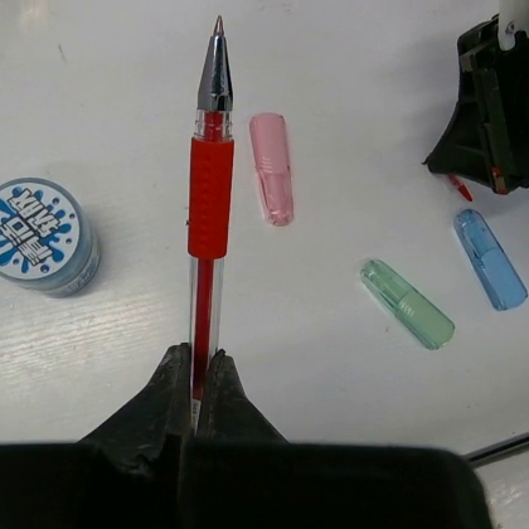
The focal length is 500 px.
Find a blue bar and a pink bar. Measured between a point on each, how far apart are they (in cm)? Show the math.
Blue bar: pixel (506, 292), depth: about 38.1 cm
Pink bar: pixel (268, 129), depth: about 37.3 cm
Gap across the image: about 22.3 cm
Depth gap = 38.1 - 37.3 = 0.8 cm
Distance = sqrt(gap across the image^2 + depth gap^2) = sqrt(22.3^2 + 0.8^2) = 22.3 cm
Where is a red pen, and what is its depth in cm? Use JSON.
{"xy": [213, 144], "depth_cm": 11.3}
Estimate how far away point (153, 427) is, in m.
0.09
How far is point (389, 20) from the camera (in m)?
0.41
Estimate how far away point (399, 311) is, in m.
0.38
